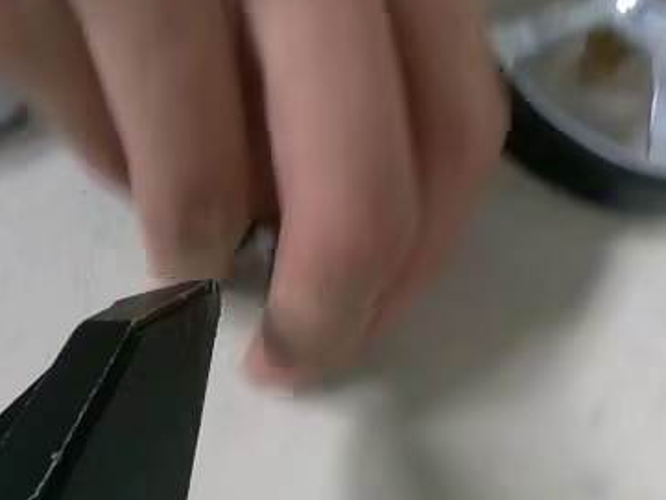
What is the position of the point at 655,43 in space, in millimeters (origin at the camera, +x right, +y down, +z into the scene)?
(66, -42, 141)

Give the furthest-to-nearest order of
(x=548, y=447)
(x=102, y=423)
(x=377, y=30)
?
(x=548, y=447) → (x=377, y=30) → (x=102, y=423)

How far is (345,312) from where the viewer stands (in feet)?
0.359

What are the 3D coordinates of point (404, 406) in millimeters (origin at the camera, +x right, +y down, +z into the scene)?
(15, 31, 146)

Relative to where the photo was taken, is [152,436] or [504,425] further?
[504,425]

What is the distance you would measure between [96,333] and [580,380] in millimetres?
104

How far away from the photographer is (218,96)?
9.5 centimetres

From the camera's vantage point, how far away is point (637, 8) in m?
0.142

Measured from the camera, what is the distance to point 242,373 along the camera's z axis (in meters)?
0.153

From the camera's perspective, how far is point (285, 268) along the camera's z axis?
106mm

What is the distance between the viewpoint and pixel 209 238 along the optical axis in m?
0.112

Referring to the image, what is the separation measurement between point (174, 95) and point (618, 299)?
10.6cm

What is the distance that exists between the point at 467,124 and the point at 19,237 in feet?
0.367

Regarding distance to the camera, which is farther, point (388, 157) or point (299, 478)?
point (299, 478)

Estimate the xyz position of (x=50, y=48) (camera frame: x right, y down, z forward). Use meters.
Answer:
(-0.036, -0.026, 0.094)

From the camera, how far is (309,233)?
0.327ft

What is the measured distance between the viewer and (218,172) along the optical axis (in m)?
0.102

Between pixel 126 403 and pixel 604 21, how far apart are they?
4.69 inches

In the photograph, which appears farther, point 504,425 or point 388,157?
point 504,425

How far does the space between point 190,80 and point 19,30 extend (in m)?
0.022

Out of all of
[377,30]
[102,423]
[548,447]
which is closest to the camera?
[102,423]

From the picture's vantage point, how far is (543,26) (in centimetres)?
13.8

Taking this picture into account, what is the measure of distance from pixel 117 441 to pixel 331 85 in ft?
0.157
